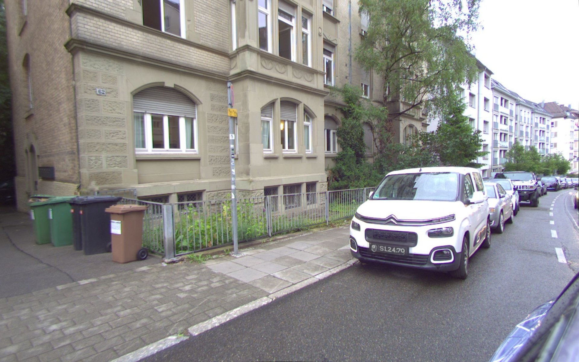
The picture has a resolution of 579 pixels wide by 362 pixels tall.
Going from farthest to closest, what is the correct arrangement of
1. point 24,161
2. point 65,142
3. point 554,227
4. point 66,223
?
point 24,161, point 554,227, point 65,142, point 66,223

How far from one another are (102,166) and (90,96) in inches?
64.1

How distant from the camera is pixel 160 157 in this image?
27.9 ft

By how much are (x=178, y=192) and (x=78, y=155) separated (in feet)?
8.55

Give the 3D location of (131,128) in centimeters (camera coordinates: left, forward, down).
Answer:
(403, 781, -124)

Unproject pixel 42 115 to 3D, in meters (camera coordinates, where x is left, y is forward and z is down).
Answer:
(8.22, 10.12, -2.03)

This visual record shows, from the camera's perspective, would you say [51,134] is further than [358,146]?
No

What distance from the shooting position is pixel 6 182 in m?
18.2

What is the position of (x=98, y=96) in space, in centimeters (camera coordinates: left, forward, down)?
(453, 723, -188)

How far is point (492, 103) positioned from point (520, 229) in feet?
153

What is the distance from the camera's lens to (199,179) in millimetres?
9419

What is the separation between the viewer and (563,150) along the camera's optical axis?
7754cm

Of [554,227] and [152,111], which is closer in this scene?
[152,111]

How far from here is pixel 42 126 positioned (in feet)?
33.7

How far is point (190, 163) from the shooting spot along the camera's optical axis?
9.29 meters

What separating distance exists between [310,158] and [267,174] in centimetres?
248

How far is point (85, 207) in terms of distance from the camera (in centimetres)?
551

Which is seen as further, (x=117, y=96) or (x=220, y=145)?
(x=220, y=145)

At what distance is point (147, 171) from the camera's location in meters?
8.33

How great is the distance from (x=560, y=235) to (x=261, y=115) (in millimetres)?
9068

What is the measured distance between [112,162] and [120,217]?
3251 millimetres

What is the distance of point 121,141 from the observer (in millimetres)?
7652

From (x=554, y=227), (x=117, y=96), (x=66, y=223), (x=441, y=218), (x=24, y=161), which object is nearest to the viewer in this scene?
(x=441, y=218)
